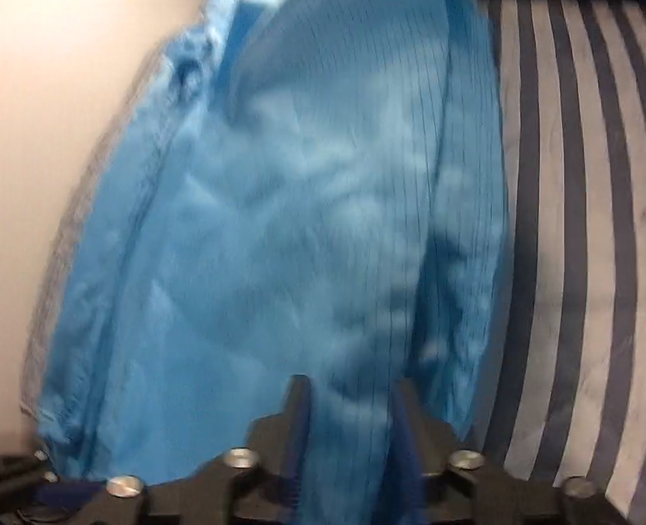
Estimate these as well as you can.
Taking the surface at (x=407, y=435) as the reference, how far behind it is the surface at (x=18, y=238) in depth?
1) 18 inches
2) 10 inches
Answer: 1
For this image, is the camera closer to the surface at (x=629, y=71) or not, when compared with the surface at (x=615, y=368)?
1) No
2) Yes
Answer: 1
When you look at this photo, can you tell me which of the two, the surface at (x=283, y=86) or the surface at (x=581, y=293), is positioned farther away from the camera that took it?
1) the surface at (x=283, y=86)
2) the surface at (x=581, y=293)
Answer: 1
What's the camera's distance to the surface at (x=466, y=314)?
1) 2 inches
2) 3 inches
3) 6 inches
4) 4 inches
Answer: 3
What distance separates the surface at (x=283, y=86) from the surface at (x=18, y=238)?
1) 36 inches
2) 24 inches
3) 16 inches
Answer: 2
